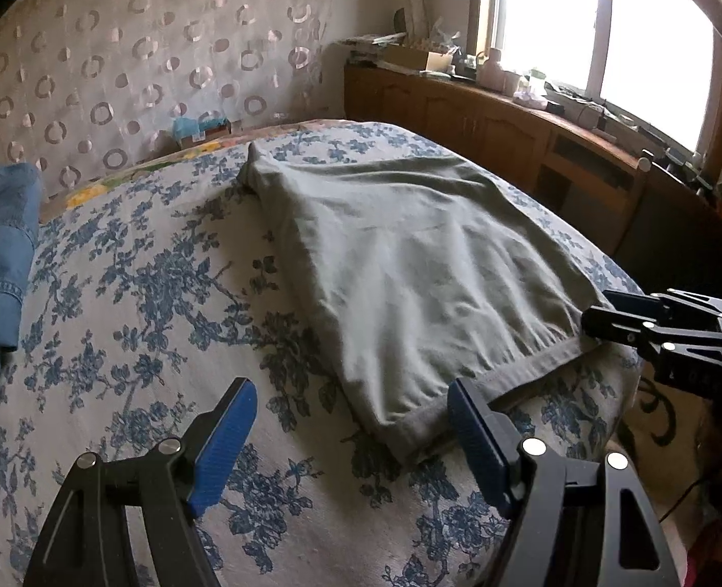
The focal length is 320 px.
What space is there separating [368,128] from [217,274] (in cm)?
33.7

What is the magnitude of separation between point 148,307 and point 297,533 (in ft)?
0.515

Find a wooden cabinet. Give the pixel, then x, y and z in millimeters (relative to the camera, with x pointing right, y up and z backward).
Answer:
(487, 119), at (554, 762, -1156)

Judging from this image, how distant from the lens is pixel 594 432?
12.5 centimetres

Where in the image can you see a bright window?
(590,27)

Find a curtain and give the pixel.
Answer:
(153, 63)

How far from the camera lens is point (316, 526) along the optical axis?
0.097 metres

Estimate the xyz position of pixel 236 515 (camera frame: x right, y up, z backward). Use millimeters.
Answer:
(-49, -88, -96)

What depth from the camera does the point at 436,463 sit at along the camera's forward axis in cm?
11.8

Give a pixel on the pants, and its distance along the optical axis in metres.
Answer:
(410, 267), 0.188 metres

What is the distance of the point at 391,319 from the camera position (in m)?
0.155

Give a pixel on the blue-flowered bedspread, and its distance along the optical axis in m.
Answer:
(153,292), 0.177 m

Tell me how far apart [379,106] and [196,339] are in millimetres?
1898

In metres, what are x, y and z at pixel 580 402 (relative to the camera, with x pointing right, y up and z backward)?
(0.123, -0.059, -0.138)

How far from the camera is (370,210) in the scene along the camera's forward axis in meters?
0.225

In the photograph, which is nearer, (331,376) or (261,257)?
(331,376)

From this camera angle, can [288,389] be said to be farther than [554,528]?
Yes

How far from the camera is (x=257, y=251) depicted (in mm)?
208

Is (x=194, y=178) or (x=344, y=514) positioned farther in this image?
(x=194, y=178)

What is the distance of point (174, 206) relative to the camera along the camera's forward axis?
255 millimetres

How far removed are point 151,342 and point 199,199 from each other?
0.542 feet

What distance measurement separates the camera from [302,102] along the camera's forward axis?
172.7cm
